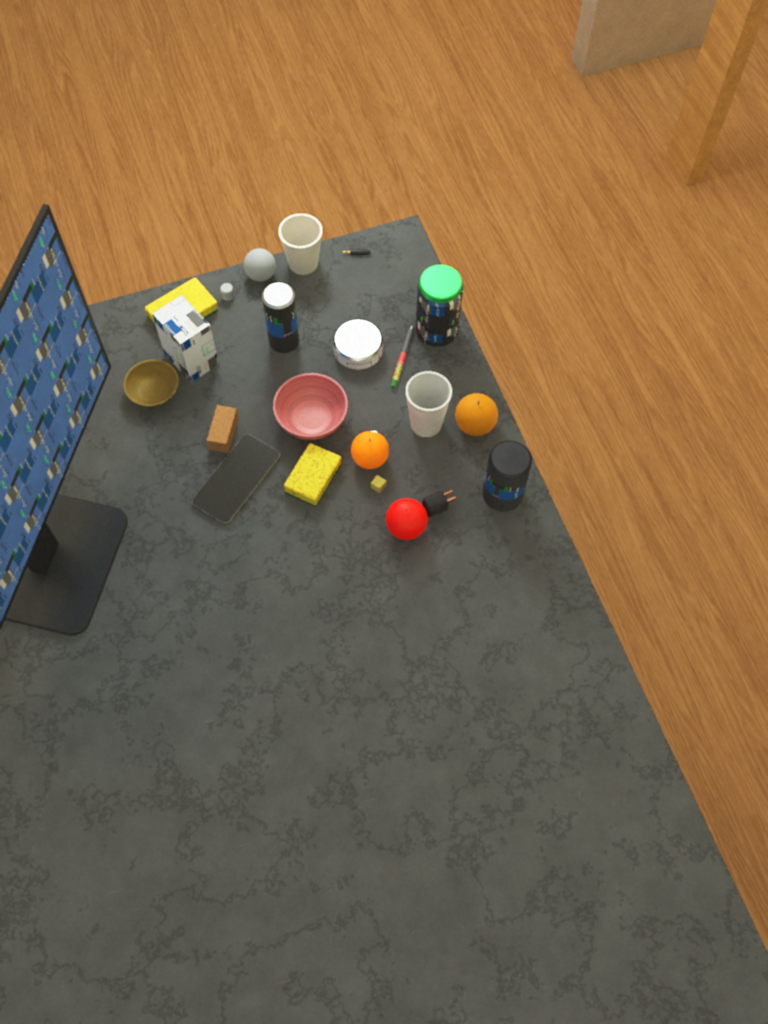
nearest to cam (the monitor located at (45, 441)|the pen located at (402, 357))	the monitor
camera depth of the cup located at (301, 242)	1.97 m
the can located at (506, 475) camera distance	1.66 m
